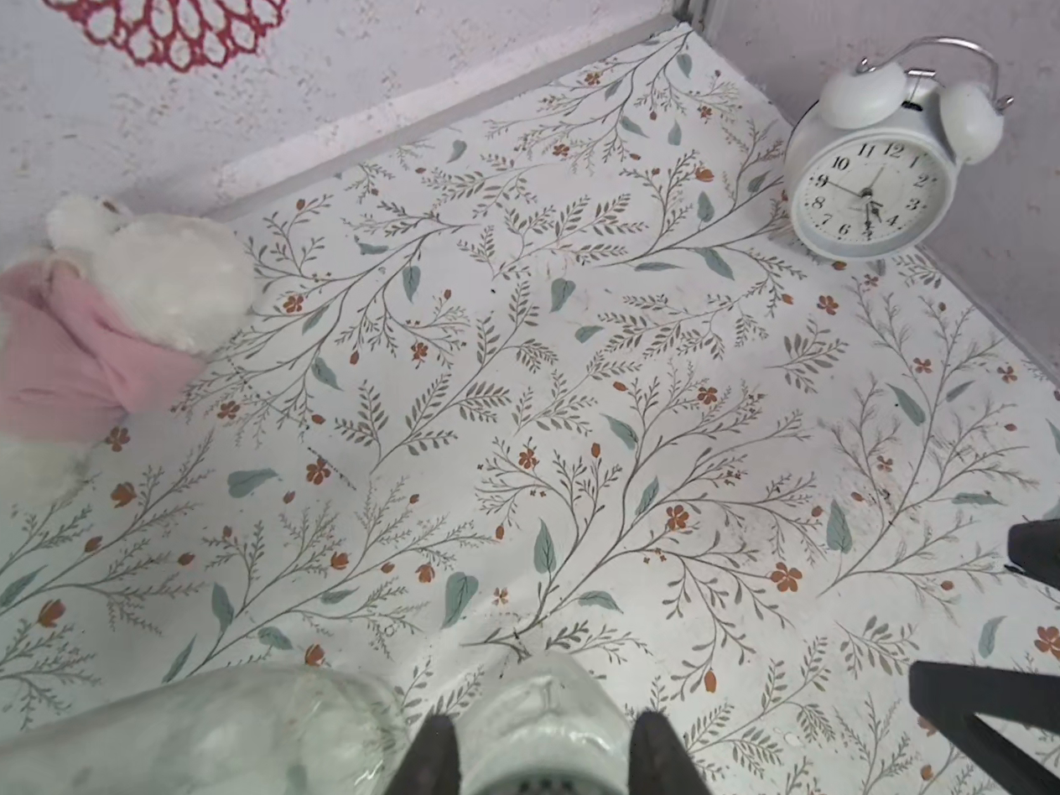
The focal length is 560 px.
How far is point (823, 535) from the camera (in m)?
0.36
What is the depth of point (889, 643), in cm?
33.7
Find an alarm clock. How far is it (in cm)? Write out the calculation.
Pixel: (885, 142)
Edge pixels: (822, 93), (953, 191)
Span in pixels = √((953 − 822)² + (191 − 93)²) = 164 px
Real span ≈ 10.7 cm
Distance = focal length × real span / span in pixels = 560 × 10.7 / 164 = 36.5 cm
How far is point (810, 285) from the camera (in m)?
0.44
